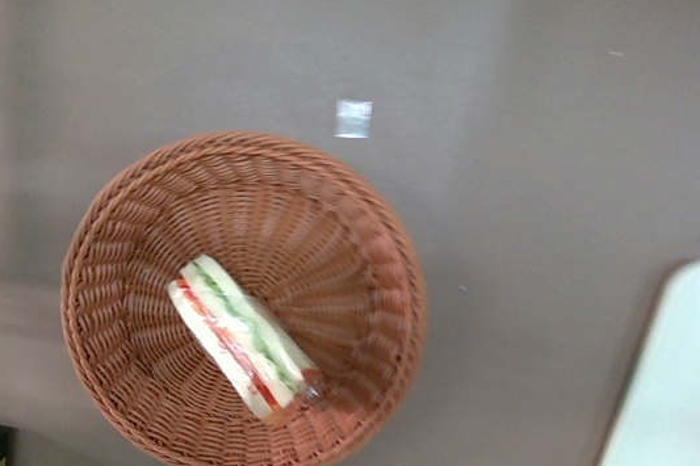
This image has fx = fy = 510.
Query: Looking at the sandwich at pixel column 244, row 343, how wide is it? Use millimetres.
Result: About 54 millimetres across.
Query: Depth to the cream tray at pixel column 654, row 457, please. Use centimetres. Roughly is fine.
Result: 49 centimetres.
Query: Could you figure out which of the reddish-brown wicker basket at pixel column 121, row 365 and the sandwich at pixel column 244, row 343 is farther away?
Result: Farther: the reddish-brown wicker basket
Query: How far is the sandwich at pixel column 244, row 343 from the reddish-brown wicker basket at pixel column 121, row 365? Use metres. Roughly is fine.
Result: Roughly 0.14 metres.
